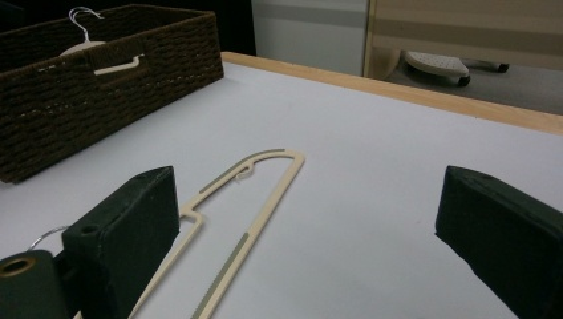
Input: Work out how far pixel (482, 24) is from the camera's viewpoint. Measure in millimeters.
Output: Approximately 1153 mm.
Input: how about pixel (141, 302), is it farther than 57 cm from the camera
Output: no
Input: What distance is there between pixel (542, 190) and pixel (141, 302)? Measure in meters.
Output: Roughly 0.386 m.
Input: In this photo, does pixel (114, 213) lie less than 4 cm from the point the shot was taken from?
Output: no
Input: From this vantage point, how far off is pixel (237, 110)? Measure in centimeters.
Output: Maybe 46.3 cm.
